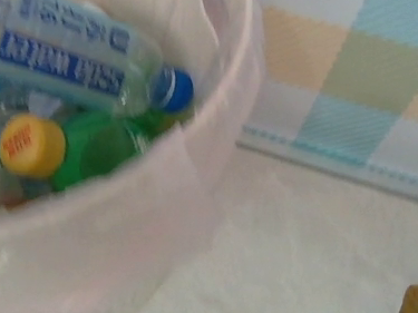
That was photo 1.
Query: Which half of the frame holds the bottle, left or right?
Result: left
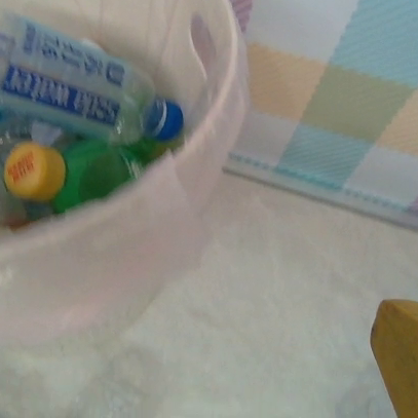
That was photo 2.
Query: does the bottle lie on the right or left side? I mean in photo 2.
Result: left
